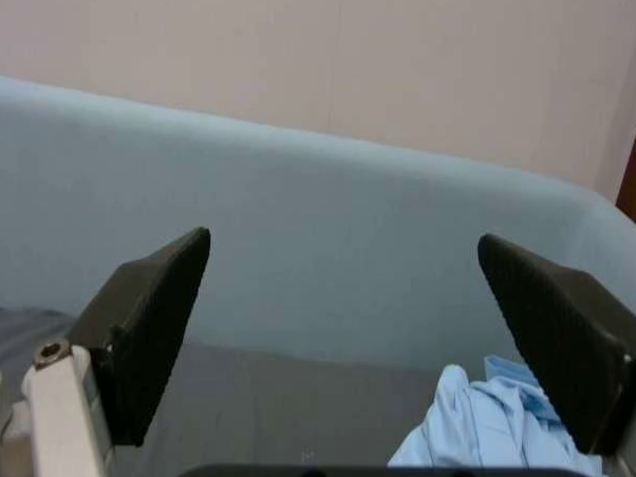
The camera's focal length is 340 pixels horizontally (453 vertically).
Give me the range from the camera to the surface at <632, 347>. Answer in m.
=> Roughly 0.073 meters.
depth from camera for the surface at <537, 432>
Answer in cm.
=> Roughly 45.5 centimeters.
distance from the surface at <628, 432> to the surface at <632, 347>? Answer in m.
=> Roughly 0.015 meters.
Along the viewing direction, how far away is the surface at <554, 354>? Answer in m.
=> Roughly 0.091 meters.
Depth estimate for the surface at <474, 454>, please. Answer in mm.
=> Roughly 434 millimeters.
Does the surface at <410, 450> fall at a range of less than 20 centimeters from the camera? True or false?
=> False.
